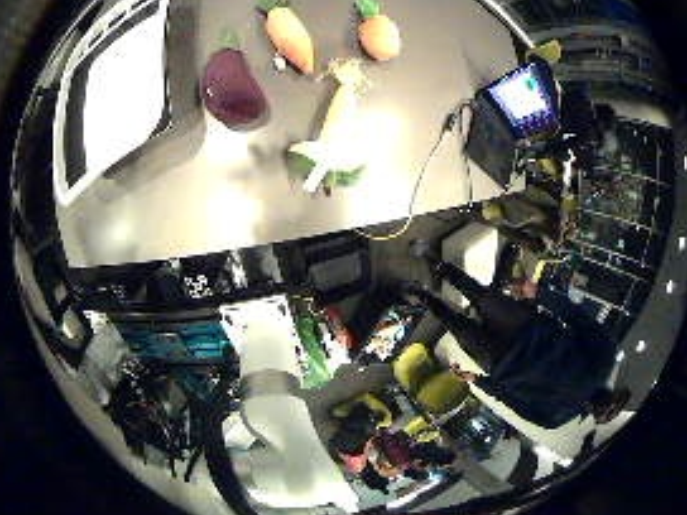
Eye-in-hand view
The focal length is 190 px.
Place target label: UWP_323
Q: The surface at (347, 306) — depth, in centimetres?
A: 140.4
Q: Check whether the distance from the camera to the grey table seen at (215, 203) exceeds 10 centimeters. True or false?
A: True.
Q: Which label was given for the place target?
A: The place target label is UWP_323.
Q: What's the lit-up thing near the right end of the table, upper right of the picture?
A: It's a device with a lit screen.
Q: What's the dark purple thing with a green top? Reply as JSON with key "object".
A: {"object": "eggplant"}
Q: If I'm looking through this camera, how far away is the surface at (251, 162), in centimetres?
A: 29.5
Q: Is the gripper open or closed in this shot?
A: No gripper fingers are clearly visible, so I can't tell if it's open or closed.
